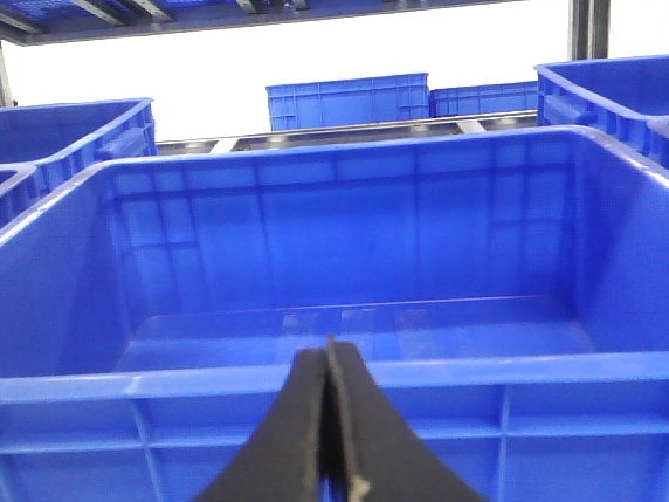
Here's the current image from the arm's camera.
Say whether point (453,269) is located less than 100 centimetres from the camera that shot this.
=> yes
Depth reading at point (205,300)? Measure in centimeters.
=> 55.9
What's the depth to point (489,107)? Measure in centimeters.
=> 186.8
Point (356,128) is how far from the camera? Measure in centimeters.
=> 118.2
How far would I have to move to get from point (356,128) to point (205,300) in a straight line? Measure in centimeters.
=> 71.3
